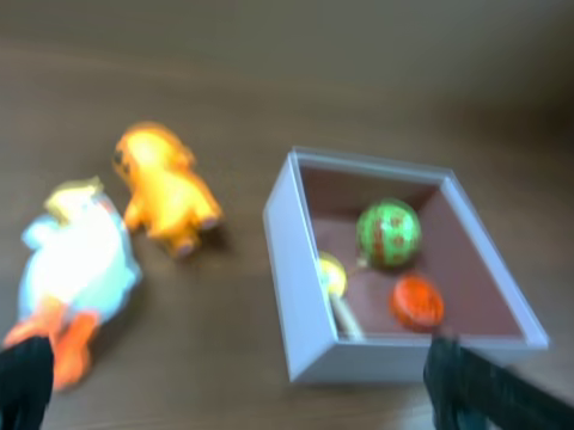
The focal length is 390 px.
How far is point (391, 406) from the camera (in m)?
0.33
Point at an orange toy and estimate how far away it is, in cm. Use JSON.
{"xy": [172, 204], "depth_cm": 35.1}
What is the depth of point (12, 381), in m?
0.08
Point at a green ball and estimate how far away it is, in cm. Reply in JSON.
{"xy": [388, 222], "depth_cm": 39.8}
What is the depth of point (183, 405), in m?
0.30
